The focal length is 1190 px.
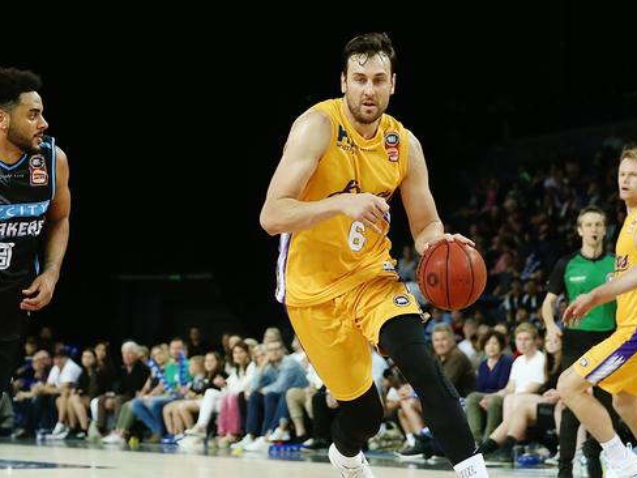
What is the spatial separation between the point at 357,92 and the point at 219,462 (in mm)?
5686

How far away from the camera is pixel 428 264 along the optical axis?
474cm

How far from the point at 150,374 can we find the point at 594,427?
8.69 metres

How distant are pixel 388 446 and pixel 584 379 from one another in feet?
15.6

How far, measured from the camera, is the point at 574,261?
26.5ft

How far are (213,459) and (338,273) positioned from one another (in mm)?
5844

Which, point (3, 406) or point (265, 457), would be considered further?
point (3, 406)

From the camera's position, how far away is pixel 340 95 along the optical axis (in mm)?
18673

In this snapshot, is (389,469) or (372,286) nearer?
(372,286)

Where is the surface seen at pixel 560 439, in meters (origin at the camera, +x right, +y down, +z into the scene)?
(1.59, 1.32, 7.81)

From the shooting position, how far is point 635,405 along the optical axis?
23.5ft

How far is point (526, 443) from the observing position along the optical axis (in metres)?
10.1

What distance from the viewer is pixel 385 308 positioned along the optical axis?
477 centimetres

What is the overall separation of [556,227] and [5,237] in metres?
10.9

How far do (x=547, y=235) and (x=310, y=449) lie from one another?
4.77 metres

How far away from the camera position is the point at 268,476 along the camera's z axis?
27.6 feet

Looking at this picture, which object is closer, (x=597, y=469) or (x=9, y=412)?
(x=597, y=469)

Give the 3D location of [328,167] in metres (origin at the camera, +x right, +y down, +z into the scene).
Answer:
(0.04, -0.30, 4.95)

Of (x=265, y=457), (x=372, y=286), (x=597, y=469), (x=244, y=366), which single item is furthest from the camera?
(x=244, y=366)

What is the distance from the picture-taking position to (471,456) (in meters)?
4.35

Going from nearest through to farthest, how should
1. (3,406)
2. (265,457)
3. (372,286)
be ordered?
(372,286), (265,457), (3,406)

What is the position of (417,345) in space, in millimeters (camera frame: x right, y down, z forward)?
(379, 410, 4579)

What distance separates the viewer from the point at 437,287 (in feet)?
15.4
